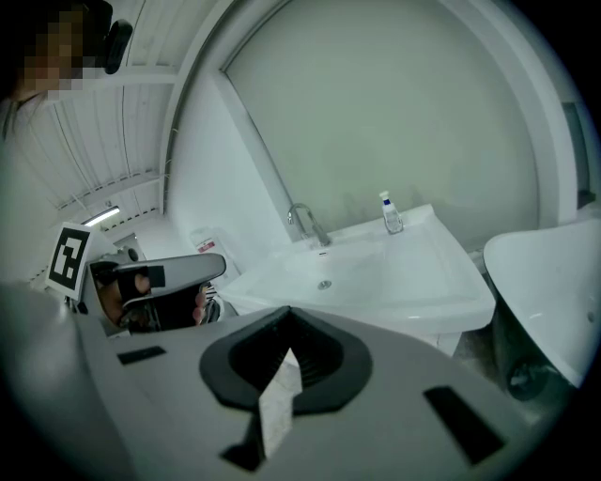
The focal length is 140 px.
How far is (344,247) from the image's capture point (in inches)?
23.80

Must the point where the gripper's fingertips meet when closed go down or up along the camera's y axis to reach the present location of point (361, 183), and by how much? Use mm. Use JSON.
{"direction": "up", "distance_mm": 351}

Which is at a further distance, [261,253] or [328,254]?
[261,253]

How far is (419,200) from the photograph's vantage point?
0.544m

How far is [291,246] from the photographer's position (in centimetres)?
89.0

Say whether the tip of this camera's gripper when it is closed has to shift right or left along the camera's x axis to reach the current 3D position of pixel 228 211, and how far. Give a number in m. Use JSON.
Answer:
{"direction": "left", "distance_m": 0.597}

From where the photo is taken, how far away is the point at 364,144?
574mm

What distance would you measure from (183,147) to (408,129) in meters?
2.057

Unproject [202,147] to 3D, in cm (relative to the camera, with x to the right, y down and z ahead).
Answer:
(-86.6, -85.1, 101.6)

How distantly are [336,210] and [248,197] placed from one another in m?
0.613

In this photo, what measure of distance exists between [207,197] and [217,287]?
95.0 centimetres

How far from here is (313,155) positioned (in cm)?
73.7

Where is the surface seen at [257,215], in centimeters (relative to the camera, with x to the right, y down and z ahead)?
(-28.1, -18.2, 98.2)

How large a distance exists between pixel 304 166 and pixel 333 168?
183 millimetres

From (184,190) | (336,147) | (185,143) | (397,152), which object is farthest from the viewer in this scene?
(184,190)

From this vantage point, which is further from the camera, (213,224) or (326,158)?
(213,224)

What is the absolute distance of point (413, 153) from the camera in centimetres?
47.4

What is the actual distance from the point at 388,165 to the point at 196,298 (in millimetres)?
808

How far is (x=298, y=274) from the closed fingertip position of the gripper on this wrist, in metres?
0.702

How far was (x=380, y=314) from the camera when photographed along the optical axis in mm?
204

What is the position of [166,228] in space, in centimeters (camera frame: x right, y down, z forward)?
(-347.5, -32.9, 298.6)

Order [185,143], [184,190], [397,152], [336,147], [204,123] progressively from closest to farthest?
[397,152] → [336,147] → [204,123] → [185,143] → [184,190]

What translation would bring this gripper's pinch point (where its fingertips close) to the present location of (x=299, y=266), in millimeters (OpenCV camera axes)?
(17, 88, 674)

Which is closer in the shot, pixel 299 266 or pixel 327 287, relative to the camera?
pixel 327 287

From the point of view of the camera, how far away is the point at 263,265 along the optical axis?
2.827ft

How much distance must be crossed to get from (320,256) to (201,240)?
1.327 m

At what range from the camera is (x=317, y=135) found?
0.672m
